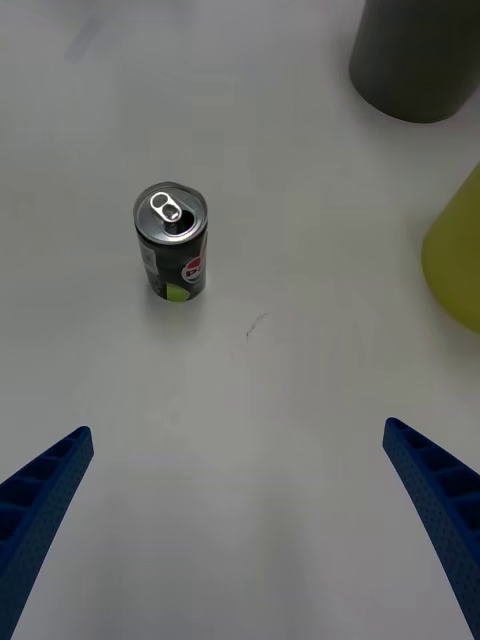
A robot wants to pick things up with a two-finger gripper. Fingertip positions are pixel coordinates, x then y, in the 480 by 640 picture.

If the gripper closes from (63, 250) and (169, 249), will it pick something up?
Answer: No

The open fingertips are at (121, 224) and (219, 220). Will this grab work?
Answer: Yes

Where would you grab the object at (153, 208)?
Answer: [[122, 237], [220, 233]]

